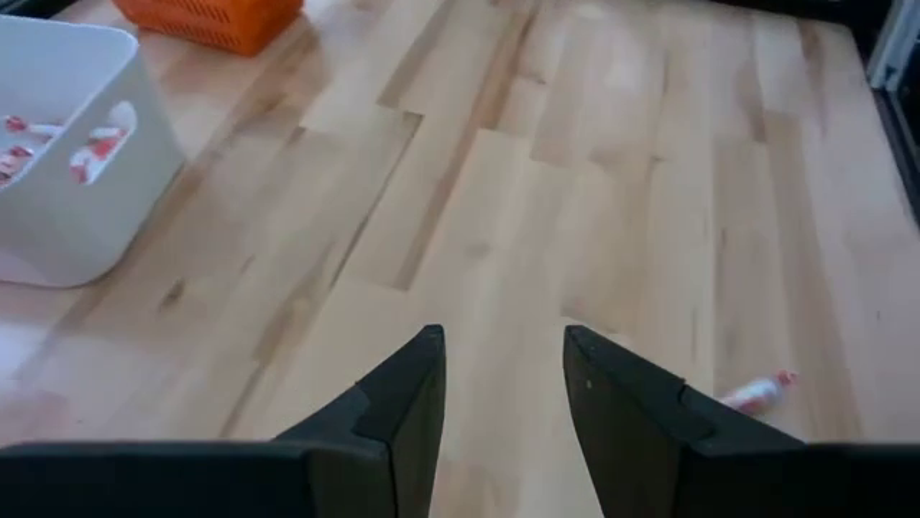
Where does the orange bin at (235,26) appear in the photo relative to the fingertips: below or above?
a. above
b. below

a

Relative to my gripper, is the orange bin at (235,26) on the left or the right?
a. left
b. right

a

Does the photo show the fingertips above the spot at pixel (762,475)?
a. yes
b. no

a

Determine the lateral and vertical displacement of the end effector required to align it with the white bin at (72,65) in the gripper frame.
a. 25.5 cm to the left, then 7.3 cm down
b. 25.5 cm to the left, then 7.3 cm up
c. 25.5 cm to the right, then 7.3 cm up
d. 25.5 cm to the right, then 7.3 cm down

b

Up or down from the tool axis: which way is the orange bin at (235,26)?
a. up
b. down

a

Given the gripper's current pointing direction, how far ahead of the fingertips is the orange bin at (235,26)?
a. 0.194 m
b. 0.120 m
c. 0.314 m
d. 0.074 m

c

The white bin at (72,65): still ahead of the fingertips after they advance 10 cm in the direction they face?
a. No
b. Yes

b

